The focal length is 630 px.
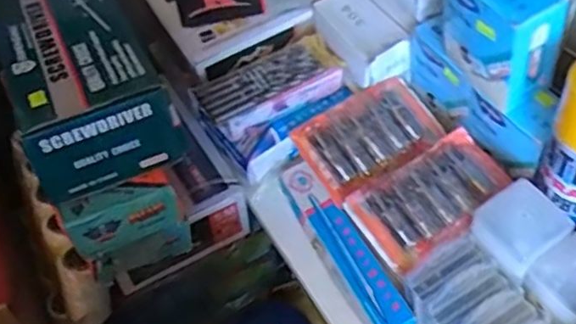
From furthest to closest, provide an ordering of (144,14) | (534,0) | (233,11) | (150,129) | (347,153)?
1. (144,14)
2. (233,11)
3. (347,153)
4. (150,129)
5. (534,0)

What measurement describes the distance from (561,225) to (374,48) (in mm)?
267

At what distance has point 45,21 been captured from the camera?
618 millimetres

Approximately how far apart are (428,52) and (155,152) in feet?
0.988

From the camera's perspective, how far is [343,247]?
60.6 cm

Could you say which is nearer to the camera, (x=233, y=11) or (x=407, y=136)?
(x=407, y=136)

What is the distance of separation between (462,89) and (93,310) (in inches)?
16.61

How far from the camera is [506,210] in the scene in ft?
1.686

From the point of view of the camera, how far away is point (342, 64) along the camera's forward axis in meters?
0.685

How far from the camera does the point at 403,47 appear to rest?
0.659 meters

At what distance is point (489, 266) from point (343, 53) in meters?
0.285

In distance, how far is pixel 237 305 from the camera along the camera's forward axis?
0.788 meters

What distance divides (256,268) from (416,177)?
0.254 meters

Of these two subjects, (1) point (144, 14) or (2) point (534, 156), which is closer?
(2) point (534, 156)

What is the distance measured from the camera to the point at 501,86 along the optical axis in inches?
21.25

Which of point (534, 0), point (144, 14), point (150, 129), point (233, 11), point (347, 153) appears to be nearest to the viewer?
point (534, 0)

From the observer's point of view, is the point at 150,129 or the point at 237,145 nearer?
the point at 150,129

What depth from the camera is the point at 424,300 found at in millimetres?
526

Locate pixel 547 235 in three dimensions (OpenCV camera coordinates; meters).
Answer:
(0.210, 0.059, 0.498)

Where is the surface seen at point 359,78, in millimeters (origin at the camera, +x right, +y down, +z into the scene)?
(76, -89, 661)

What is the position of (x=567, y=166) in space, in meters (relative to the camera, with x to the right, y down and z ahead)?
(0.225, 0.004, 0.494)

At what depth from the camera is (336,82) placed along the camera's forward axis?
2.254 ft

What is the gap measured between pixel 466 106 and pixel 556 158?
0.451ft
